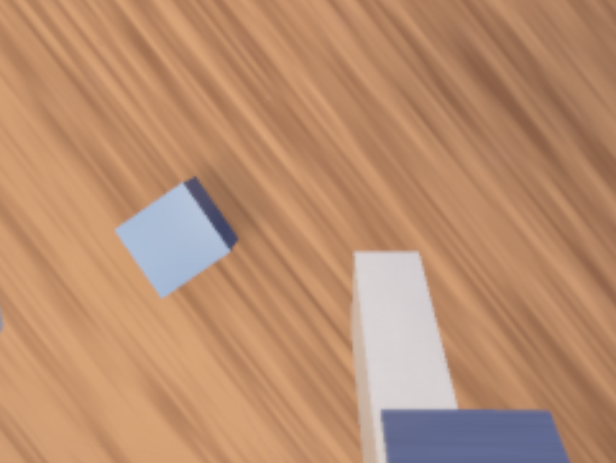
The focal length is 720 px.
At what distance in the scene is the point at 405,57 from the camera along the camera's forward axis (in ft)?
0.970

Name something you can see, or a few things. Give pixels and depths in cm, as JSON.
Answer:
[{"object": "cube", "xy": [177, 236], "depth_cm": 27.5}]

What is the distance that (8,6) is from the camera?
0.961 feet

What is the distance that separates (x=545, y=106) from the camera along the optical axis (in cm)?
29.8

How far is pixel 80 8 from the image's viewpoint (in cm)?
29.3

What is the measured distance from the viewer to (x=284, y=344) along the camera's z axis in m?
0.313
